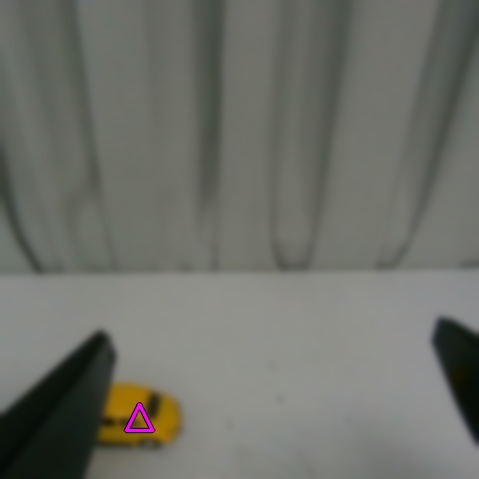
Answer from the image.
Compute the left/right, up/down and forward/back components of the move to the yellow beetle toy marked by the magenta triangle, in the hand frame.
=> 0.080 m left, then 0.227 m down, then 0.141 m forward
